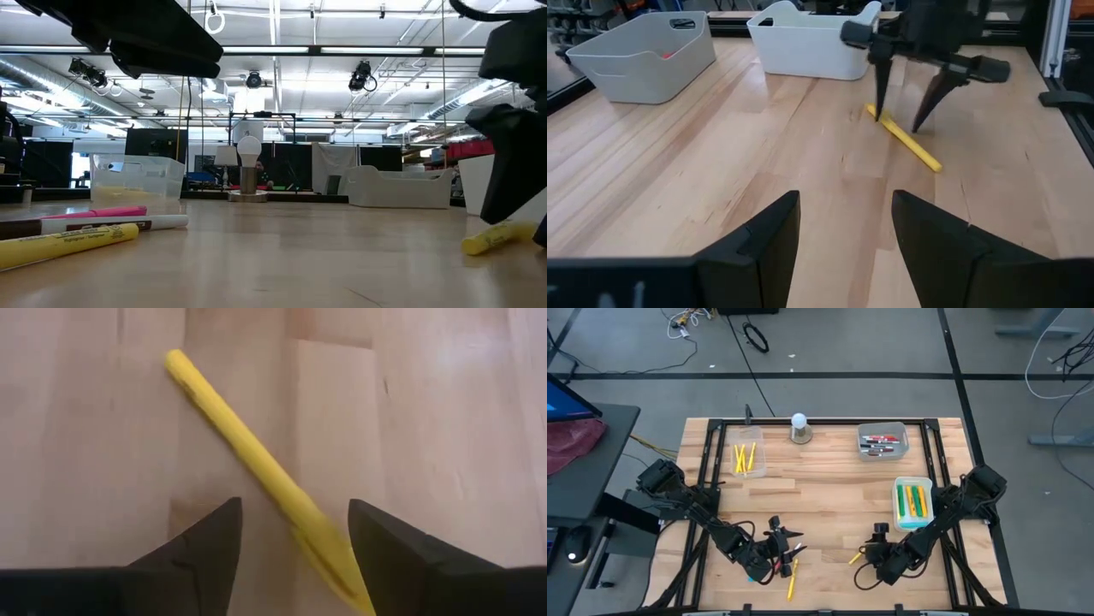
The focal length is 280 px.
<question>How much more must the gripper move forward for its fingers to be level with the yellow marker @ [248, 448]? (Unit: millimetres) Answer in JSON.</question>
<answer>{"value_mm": 10}</answer>
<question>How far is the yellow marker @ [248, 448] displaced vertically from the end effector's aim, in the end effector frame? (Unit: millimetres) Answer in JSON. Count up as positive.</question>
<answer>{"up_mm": 22}</answer>
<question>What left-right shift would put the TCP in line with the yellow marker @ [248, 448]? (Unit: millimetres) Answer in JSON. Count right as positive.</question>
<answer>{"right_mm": -20}</answer>
